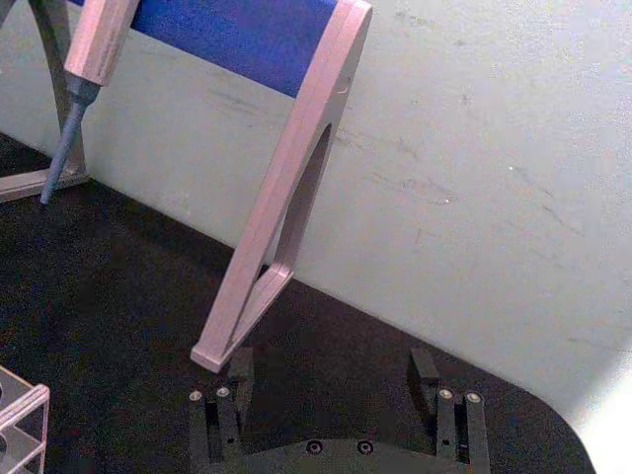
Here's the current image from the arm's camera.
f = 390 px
Which one is less deep in the scene, the spot at pixel (622, 403) or the spot at pixel (176, 439)? the spot at pixel (176, 439)
Which is further into the scene, the spot at pixel (602, 440) or the spot at pixel (24, 236)? the spot at pixel (602, 440)
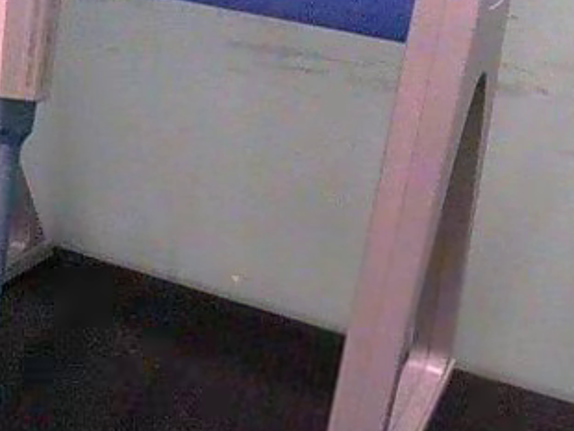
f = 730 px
Which is further into the scene, the spot at pixel (119, 163) or the spot at pixel (34, 424)? the spot at pixel (119, 163)
